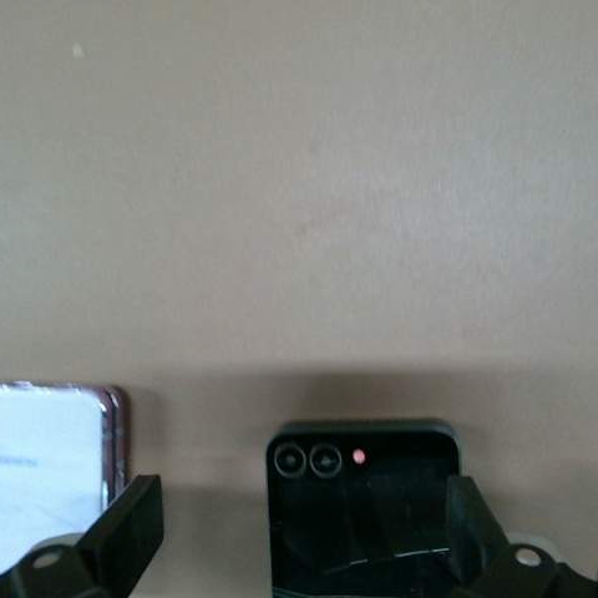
Q: The gripper tips — how far from the black phone near 363,500 in cm? A rough figure will do.
A: About 2 cm from the black phone near 363,500.
Q: aligned with the pale-lilac phone near 20,479 within 5 cm?
A: no
Q: Would moving the gripper 6 cm in its pointing direction leave it still before the pale-lilac phone near 20,479?
A: no
